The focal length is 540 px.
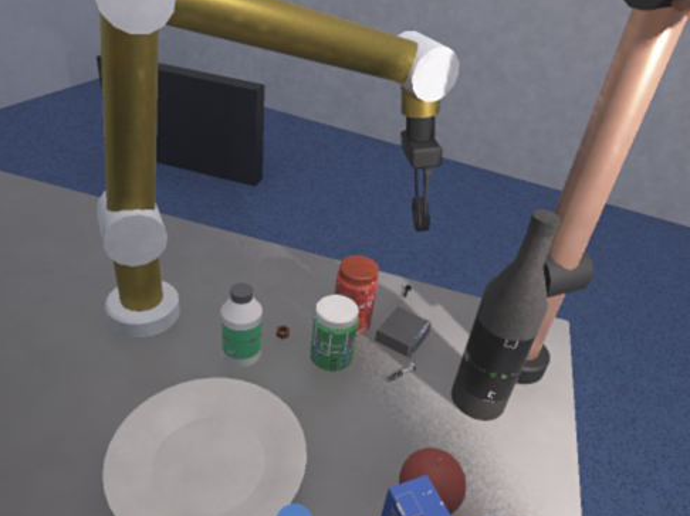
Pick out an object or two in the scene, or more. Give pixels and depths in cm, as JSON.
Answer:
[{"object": "plate", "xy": [205, 465], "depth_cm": 63.3}, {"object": "jar", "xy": [358, 287], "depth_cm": 78.6}]

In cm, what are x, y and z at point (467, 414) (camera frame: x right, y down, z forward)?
(16.7, 21.3, 74.0)

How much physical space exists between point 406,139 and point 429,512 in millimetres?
610

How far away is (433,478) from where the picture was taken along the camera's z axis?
583 millimetres

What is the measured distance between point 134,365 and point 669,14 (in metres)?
0.747

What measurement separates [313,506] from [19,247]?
687mm

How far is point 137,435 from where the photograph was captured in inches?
25.30

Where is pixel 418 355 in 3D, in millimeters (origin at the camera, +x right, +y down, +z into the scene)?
(111, 148, 826)

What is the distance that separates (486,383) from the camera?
0.698 meters

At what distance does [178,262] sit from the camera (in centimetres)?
94.6

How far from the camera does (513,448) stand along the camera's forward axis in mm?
706

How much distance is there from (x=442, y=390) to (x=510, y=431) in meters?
0.104

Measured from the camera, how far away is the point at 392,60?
756 mm

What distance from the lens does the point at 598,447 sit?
176.9cm

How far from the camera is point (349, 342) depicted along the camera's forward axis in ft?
2.464
